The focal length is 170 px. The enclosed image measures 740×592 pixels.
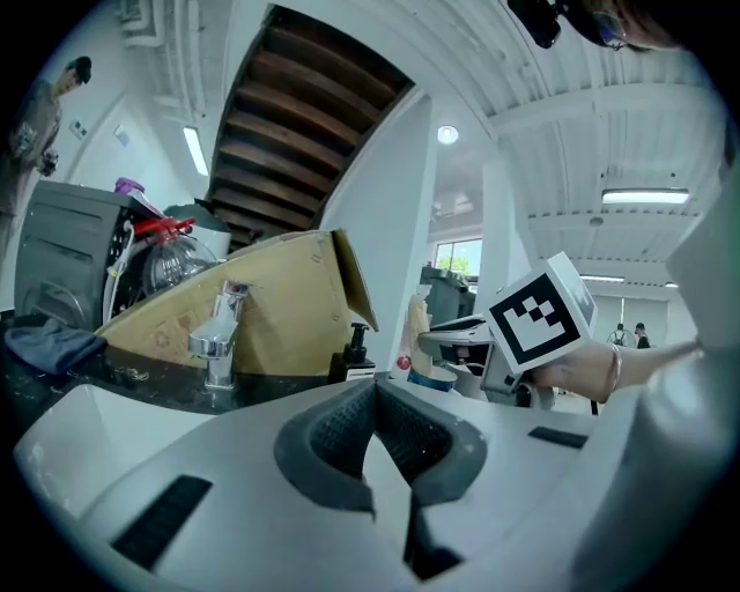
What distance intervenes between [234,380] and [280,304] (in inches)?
6.07

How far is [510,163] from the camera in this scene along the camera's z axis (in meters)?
1.300

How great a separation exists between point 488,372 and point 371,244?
41.00 inches

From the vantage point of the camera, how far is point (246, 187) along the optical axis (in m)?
1.404

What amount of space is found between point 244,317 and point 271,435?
0.287m

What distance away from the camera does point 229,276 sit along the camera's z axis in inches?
9.51

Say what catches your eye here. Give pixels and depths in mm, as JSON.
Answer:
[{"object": "cup", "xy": [437, 376], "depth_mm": 238}]

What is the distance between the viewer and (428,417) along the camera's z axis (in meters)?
0.060

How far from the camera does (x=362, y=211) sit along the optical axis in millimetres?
1311

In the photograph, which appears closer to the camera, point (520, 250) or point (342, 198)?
point (342, 198)

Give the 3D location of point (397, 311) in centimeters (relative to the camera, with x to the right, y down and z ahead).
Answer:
(11.5, 8.7, 79.2)

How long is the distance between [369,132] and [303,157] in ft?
2.156

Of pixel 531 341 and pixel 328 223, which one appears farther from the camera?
pixel 328 223

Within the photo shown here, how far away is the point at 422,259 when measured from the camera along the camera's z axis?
83.7cm

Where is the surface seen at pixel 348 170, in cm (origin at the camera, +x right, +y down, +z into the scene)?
(-28.6, -149.1, 186.6)

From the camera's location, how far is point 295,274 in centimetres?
29.1

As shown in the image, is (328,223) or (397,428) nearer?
(397,428)

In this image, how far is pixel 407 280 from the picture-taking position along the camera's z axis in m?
0.791
